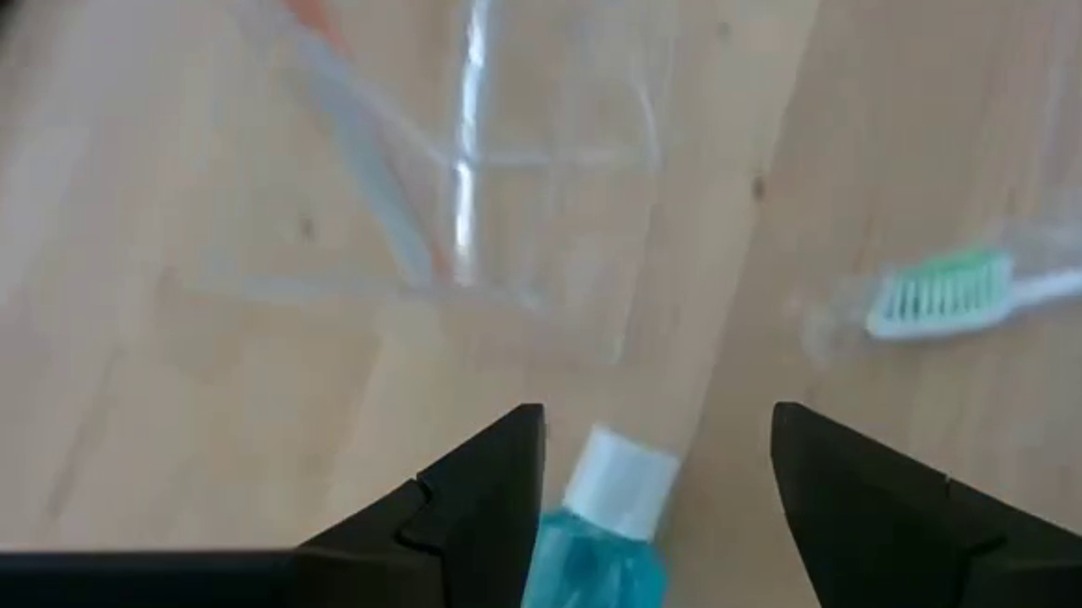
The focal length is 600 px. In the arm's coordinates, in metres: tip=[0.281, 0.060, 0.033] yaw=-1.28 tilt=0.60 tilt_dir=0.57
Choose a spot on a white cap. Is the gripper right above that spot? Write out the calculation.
White cap: at (621, 484)
Spot straight below the gripper: (673, 432)
Offset right in the picture ~ -0.013 m
Offset up in the picture ~ -0.013 m
Picture right, in the arm's axes = (cos(yaw), sin(yaw)) = (cos(-1.28), sin(-1.28)) = (0.287, -0.958)
Picture up, in the arm's axes = (-sin(yaw), cos(yaw)) = (0.958, 0.287)
Move = offset right * picture right + offset up * picture up = -0.013 * (0.287, -0.958) + (-0.013) * (0.958, 0.287) = (-0.016, 0.009) m
Goal = tip + move = (0.281, 0.060) + (-0.016, 0.009) = (0.265, 0.069) m
Distance to move = sqrt((-0.016)**2 + 0.009**2) = 0.018 m
Lined up (within 0.02 m)? 0.018 < 0.02, so yes
